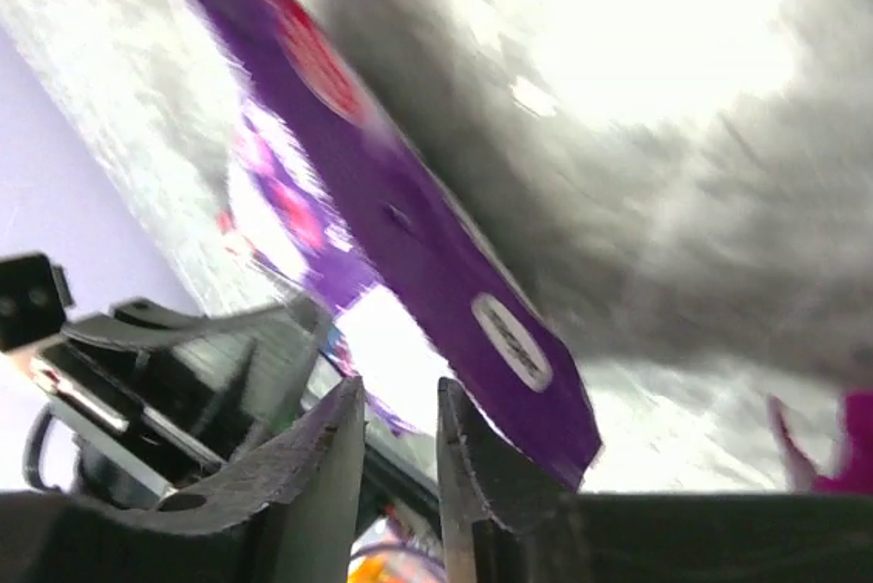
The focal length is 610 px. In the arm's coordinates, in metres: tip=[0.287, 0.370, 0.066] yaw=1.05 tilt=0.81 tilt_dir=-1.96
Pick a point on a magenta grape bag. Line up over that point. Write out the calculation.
Magenta grape bag: pixel (337, 206)
Where the gripper would land: (526, 286)
Error right in the picture ≈ -0.029 m
Error up in the picture ≈ 0.035 m
Picture right, in the arm's axes = (cos(yaw), sin(yaw)) = (cos(1.05), sin(1.05)) = (0.498, 0.867)
Picture up, in the arm's axes = (-sin(yaw), cos(yaw)) = (-0.867, 0.498)
Move = error right * picture right + error up * picture up = -0.029 * (0.498, 0.867) + 0.035 * (-0.867, 0.498) = (-0.045, -0.008) m
Goal = tip + move = (0.287, 0.370) + (-0.045, -0.008) = (0.242, 0.362) m
Length of the move = sqrt((-0.045)^2 + (-0.008)^2) = 0.046 m
Already lined up (within 0.02 m)? 0.046 >= 0.02, so no
